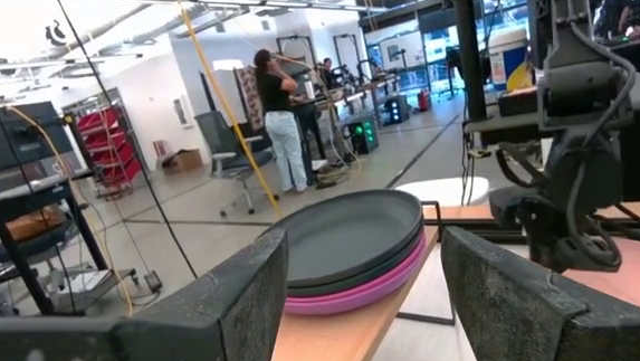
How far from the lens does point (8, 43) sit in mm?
4275

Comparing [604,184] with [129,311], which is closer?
[604,184]

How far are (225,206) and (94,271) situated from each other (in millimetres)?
1537

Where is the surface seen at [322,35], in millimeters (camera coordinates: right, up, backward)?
(38, 2192, -5482)

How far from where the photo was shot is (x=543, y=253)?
1.318 feet

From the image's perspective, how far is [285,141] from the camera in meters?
3.680

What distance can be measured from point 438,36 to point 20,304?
542.5cm

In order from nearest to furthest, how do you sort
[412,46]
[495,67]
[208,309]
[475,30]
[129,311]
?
[208,309], [475,30], [495,67], [129,311], [412,46]

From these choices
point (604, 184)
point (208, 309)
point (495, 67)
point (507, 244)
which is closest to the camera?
point (208, 309)

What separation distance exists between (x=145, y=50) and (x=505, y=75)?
220.34 inches

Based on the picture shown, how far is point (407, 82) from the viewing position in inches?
210.28

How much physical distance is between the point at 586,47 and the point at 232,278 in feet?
1.530

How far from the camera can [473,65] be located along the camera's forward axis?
3.054 feet

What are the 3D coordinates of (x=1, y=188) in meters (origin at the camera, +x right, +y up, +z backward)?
(-2.006, -0.051, -2.325)

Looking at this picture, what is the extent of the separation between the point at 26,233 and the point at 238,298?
10.380 feet

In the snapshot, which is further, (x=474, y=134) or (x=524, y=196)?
(x=474, y=134)

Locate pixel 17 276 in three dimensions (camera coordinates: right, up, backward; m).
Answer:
(-2.072, -0.659, -2.513)

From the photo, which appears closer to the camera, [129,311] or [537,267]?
[537,267]

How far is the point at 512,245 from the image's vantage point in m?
0.618

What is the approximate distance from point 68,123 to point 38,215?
713 millimetres

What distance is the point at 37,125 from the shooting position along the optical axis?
88.71 inches

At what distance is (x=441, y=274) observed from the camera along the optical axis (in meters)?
0.594

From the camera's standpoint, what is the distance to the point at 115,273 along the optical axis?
2694 mm
